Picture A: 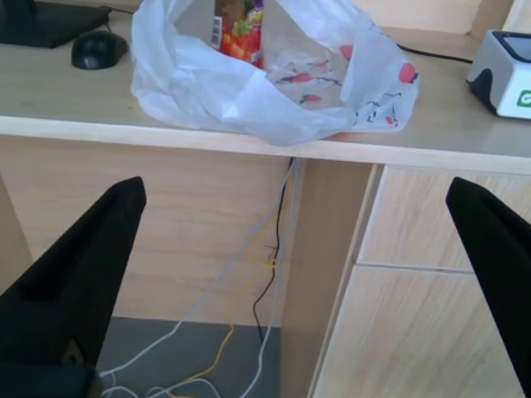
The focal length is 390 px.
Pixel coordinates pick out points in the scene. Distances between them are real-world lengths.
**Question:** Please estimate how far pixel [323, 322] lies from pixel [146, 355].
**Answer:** Approximately 0.814 m.

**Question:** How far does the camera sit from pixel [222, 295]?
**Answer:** Approximately 1.193 m.

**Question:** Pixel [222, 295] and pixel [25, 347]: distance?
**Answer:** Approximately 1.159 m.

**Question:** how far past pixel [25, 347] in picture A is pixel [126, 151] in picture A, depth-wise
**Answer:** Approximately 0.848 m.

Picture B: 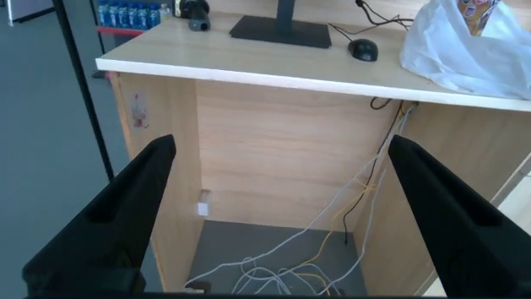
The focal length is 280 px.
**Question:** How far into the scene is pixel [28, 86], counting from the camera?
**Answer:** Approximately 2.098 m.

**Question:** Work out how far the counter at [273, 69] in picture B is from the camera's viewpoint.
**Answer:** Approximately 0.471 m.

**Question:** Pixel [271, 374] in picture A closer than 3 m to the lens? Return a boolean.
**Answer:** True

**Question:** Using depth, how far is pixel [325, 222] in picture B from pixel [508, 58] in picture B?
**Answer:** Approximately 1.033 m.

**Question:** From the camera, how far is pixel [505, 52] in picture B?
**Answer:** Approximately 0.414 m.

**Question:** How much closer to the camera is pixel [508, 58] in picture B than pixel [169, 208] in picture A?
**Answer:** 0.597 m.

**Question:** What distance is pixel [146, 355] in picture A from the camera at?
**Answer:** Approximately 1.176 m.

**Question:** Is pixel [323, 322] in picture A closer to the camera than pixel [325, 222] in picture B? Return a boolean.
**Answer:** True

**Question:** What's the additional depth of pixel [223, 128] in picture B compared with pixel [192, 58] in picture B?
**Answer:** Approximately 0.557 m.

